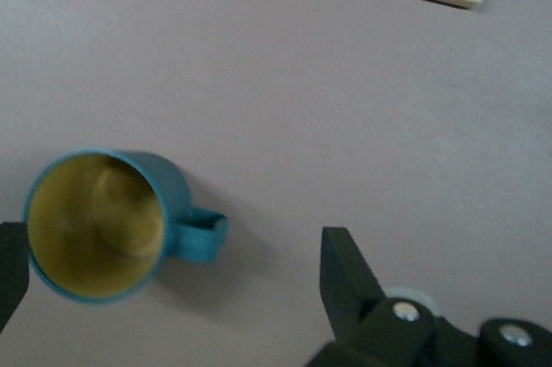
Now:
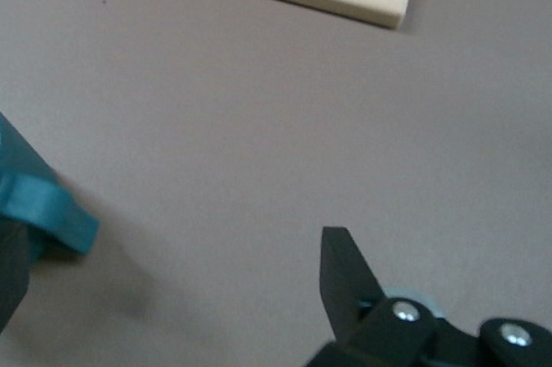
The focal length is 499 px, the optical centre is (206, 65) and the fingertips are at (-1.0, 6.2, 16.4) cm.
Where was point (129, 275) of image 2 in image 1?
[256, 249]
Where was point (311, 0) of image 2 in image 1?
out of view
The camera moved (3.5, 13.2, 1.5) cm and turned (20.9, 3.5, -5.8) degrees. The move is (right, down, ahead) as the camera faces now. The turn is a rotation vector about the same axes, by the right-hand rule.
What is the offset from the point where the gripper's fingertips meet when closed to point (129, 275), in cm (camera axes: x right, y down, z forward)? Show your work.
Match in image 1: (256, 249)
Lens distortion: small
Without the rotation = (256, 249) rotated by (-20.9, -3.5, 5.8) degrees = (199, 503)
Shift in y = 503 - 275 = 228 px
Pixels from centre = 503 - 65 = 438 px
Depth = (focal length * move down - pixels from centre * move ahead) / shift = (499 * 13.2 - 438 * 1.5) / 228 = (6586.8 - 657) / 228 = 5929.8 / 228 = 26.0 cm
Right of the camera = (x - centre x) * depth / focal length = (129 - 206) * 26.0 / 499 = -4.0 cm
Down from the camera = (y - centre y) * depth / focal length = (275 - 65) * 26.0 / 499 = 10.9 cm
Offset = (right, down, depth) - fingertips = (-4.0, 10.9, 26.0) - (-1.0, 6.2, 16.4) = (-3.0, 4.7, 9.6) cm
Between the fingers? no
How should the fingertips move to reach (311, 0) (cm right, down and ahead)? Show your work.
Match in image 1: out of view, so can't triangulate
Depth: about 34.2 cm
Right of the camera = (x - centre x) * depth / focal length = (311 - 206) * 34.2 / 499 = 7.2 cm
Down from the camera = (y - centre y) * depth / focal length = (0 - 65) * 34.2 / 499 = -4.5 cm
Offset = (right, down, depth) - fingertips = (7.2, -4.5, 34.2) - (-1.0, 6.2, 16.4) = (8.2, -10.7, 17.8) cm
Between the fingers? no
